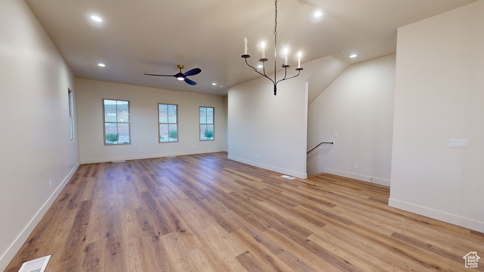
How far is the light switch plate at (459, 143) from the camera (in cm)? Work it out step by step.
Opposite edges: (449, 143), (468, 143)
Physical size ≈ 25.2 cm
Size in the image = 468 − 449 = 19 px
Focal length ≈ 180 px
Distance from the camera = focal length × physical size ÷ size in the image = 180 × 25.2 ÷ 19 = 238.7 cm
